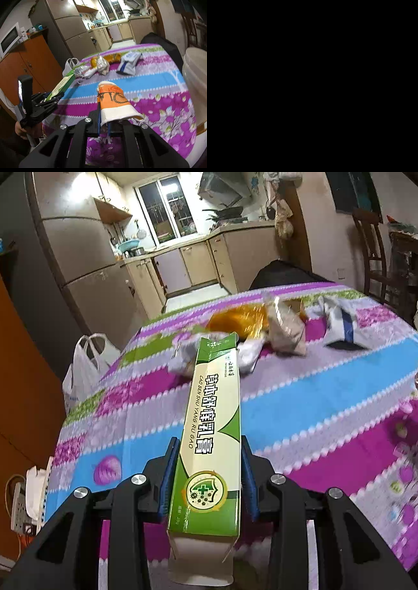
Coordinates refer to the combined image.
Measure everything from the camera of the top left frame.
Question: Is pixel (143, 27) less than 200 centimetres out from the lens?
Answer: Yes.

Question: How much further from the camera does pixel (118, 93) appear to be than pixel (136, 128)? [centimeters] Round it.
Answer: About 4 centimetres.

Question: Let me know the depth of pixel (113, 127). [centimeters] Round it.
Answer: About 7 centimetres.

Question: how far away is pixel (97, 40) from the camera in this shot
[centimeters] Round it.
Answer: About 163 centimetres.

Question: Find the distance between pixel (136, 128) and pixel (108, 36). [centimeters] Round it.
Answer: About 281 centimetres.

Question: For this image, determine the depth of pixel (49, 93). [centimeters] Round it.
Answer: About 23 centimetres.

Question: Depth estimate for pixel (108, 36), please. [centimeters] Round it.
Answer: About 234 centimetres.

